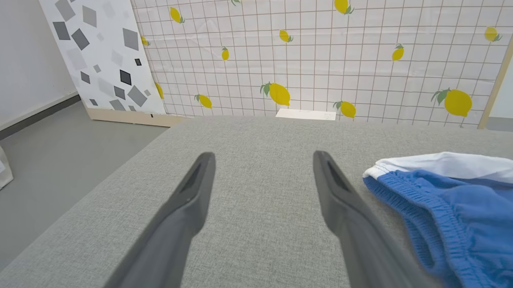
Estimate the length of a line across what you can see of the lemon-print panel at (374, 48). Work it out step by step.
Real span ≈ 127.0 cm
Edge pixels: (144, 48), (508, 48)
Span in the image = 508 - 144 = 364 px
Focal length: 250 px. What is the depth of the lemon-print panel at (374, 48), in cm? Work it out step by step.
Distance = focal length × real span / span in the image = 250 × 127.0 / 364 = 87.2 cm
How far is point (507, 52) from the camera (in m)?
0.670
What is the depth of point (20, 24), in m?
1.389
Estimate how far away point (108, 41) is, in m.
1.105
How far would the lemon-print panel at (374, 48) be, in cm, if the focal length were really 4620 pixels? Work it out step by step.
Distance = focal length × real span / span in the image = 4620 × 127.0 / 364 = 1611.9 cm
